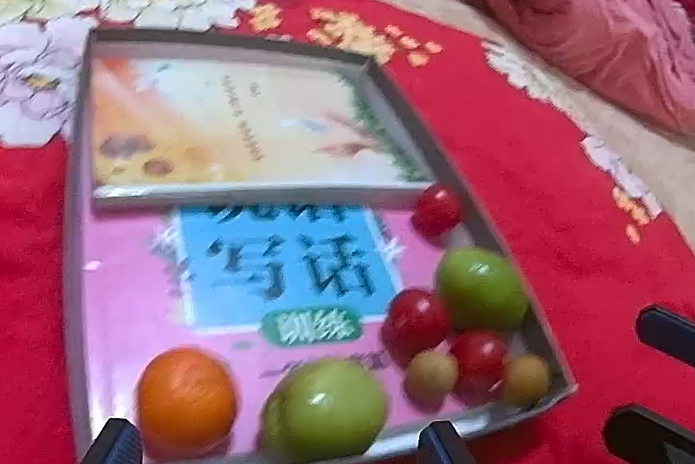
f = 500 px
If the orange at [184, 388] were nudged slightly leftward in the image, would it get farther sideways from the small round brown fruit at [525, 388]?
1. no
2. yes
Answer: 2.
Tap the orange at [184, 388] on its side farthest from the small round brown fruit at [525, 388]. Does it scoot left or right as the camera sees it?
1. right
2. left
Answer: 1.
